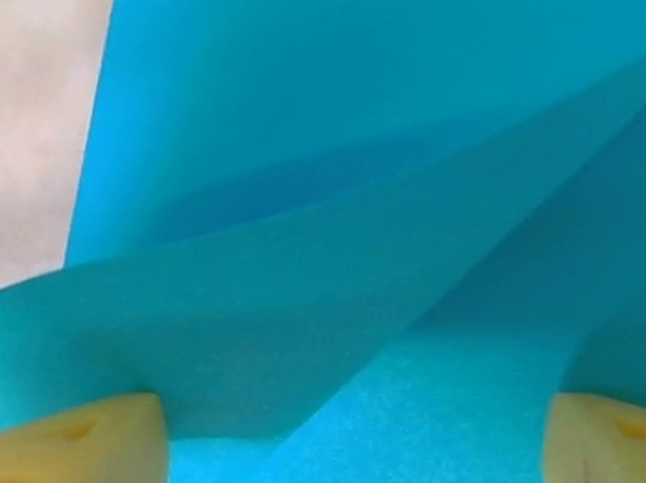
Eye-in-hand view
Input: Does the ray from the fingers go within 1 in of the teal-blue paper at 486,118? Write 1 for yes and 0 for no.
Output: 0
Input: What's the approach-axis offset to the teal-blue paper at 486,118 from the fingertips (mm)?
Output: 16 mm.
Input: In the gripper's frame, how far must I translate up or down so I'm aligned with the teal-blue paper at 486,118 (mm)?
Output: 36 mm up.
